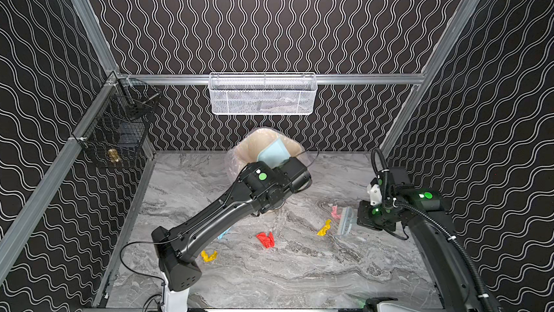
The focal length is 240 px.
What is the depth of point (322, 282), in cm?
84.4
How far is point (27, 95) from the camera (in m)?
0.57
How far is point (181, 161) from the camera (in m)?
1.20
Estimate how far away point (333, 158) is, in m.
1.21
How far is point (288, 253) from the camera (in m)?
0.90
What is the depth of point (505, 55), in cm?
64.3
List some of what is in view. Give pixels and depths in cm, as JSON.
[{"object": "black wire basket", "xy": [115, 131], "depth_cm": 94.1}, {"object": "white wire mesh basket", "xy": [256, 94], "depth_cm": 104.4}, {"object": "red paper scrap", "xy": [267, 240], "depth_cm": 91.1}]
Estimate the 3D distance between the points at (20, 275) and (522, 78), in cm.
130.9
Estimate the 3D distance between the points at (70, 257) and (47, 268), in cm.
8.3
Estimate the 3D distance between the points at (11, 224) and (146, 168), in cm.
70.9
